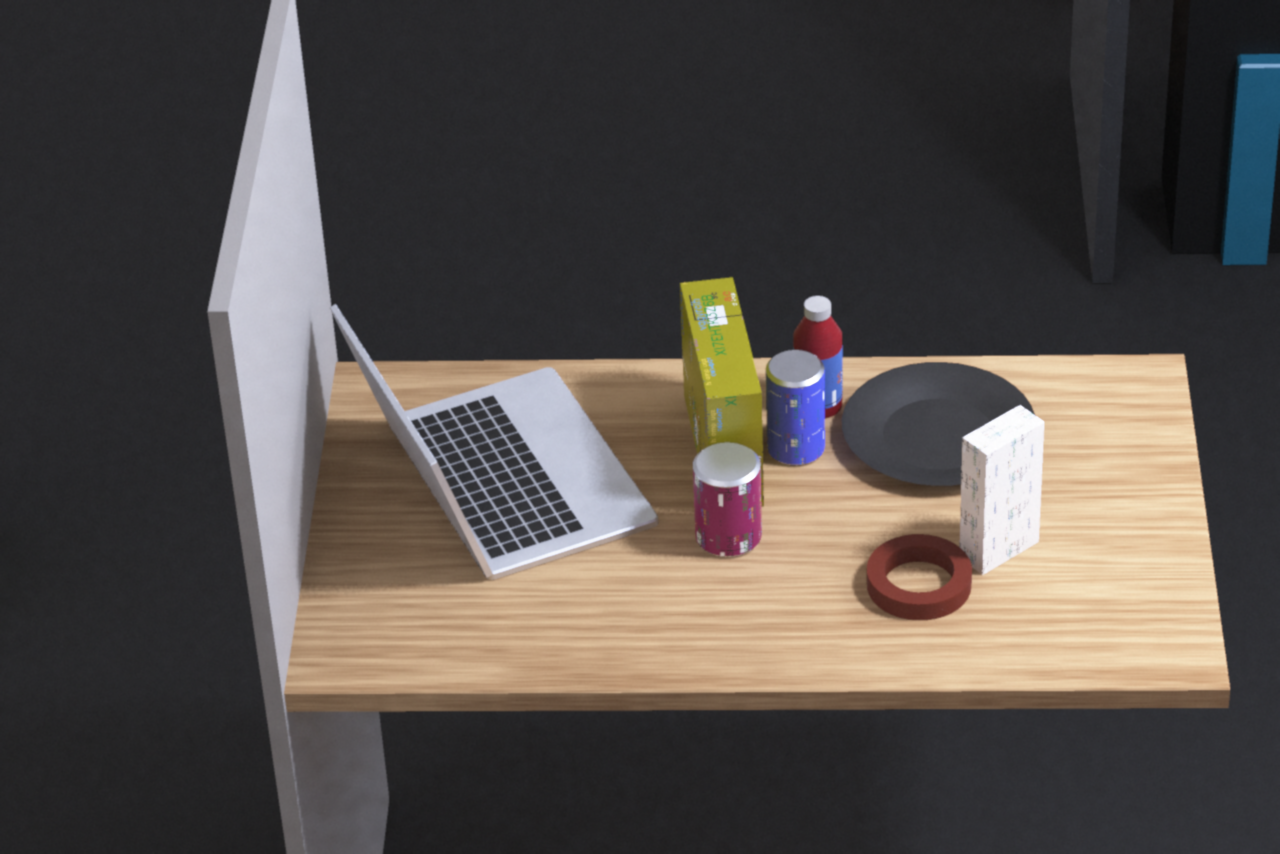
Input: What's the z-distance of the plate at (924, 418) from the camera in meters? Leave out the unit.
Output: 4.08
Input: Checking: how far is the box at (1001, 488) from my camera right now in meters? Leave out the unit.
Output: 3.81
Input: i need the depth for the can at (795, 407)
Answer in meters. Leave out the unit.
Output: 3.97
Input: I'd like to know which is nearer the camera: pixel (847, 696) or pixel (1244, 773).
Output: pixel (847, 696)
